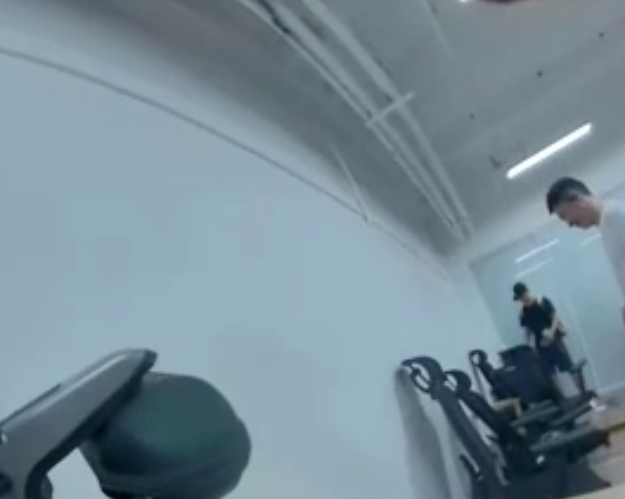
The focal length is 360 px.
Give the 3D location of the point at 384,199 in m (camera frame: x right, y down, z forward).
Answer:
(0.642, -0.443, 3.445)

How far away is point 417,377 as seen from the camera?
1.624 meters

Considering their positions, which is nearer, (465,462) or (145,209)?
(145,209)

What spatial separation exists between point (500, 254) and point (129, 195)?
206.87 inches

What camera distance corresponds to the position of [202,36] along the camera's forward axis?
2087 millimetres

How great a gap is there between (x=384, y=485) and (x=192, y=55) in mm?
2039

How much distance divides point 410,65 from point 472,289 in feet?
9.930

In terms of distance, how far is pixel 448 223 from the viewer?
15.874 feet

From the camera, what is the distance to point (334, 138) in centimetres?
310.0

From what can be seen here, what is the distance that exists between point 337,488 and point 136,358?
932mm

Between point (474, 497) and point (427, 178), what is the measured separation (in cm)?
287.1

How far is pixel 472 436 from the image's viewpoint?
4.523 ft

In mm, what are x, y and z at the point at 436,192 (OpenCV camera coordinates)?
(1280, -600, 3988)

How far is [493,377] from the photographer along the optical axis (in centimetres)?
325.7

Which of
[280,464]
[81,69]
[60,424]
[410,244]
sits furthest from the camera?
[410,244]

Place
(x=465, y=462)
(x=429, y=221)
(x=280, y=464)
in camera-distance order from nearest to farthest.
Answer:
(x=280, y=464) < (x=465, y=462) < (x=429, y=221)

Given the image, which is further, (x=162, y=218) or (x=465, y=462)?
(x=465, y=462)

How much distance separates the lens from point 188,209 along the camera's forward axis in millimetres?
948

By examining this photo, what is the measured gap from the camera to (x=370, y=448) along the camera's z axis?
110.4 centimetres

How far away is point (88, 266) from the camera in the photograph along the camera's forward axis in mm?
583

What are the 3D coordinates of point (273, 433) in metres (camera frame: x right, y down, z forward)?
(-0.069, 0.417, 0.755)

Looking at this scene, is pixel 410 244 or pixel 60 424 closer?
pixel 60 424

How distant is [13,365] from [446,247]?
563.5 centimetres
